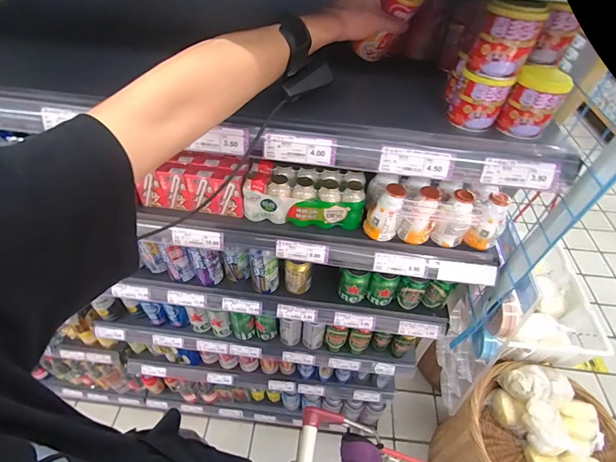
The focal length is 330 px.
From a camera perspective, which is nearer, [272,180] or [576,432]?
[272,180]

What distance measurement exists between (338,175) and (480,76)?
0.894ft

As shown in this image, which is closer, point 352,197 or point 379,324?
point 352,197

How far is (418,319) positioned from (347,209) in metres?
0.374

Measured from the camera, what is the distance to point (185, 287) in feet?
2.677

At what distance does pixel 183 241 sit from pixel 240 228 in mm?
111

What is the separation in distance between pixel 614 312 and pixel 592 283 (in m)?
0.199

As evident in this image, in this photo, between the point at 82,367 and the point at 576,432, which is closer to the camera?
the point at 576,432

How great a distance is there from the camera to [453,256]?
1.965ft

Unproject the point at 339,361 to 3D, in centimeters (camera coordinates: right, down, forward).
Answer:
(9.5, 39.0, 100.0)

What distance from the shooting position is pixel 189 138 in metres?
0.355

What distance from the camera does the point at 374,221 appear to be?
57.8 centimetres

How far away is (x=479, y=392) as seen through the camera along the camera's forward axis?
1.075 metres

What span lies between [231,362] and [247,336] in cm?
28.2

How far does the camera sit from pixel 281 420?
139.6 cm

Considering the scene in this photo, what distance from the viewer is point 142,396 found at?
143.8 cm

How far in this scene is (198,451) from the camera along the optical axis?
1.818 ft

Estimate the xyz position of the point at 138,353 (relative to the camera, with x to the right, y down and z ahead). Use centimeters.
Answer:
(-63.2, 45.7, 125.0)

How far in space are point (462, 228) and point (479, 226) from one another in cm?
3.1

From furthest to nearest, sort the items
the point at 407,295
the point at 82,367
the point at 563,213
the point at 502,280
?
the point at 82,367, the point at 407,295, the point at 502,280, the point at 563,213

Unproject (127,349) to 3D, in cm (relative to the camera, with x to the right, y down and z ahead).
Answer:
(-68.5, 45.1, 127.0)

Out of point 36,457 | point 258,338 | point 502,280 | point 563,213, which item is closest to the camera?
point 36,457

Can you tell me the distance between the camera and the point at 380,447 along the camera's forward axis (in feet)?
2.214
